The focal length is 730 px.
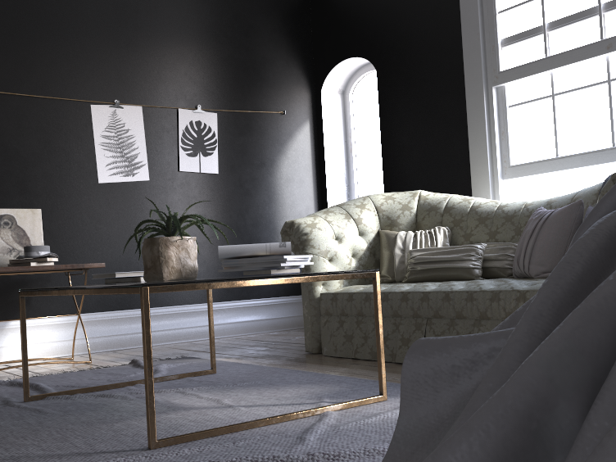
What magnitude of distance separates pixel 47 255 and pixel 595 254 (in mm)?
4899

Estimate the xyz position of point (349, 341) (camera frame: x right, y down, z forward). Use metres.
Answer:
(0.26, 0.71, 4.63)

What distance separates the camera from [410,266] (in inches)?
189

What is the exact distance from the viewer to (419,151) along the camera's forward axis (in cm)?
641

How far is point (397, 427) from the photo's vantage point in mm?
720

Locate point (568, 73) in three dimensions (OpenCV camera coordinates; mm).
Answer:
(1846, -1115, 5229)

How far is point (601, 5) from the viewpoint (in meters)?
4.97

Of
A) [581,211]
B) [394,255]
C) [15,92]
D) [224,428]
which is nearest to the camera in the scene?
[224,428]

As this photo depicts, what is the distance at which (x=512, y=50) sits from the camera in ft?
18.2

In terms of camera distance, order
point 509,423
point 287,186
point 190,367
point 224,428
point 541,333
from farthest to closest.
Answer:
point 287,186 > point 190,367 > point 224,428 > point 541,333 > point 509,423

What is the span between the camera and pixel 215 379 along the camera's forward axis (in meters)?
3.95

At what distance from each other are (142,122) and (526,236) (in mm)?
3523

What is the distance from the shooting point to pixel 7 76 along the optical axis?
5.66 meters

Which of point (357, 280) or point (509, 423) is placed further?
point (357, 280)

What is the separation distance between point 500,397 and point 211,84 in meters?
6.55

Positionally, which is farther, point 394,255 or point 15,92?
point 15,92

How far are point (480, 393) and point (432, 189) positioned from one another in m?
5.81

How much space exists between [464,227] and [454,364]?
455 cm

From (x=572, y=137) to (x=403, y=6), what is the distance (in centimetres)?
215

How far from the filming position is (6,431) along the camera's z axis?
9.33ft

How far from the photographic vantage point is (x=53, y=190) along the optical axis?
5.81 metres

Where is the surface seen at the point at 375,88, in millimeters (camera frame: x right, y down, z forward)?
(675, -1421, 7337)

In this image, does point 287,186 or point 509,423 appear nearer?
point 509,423
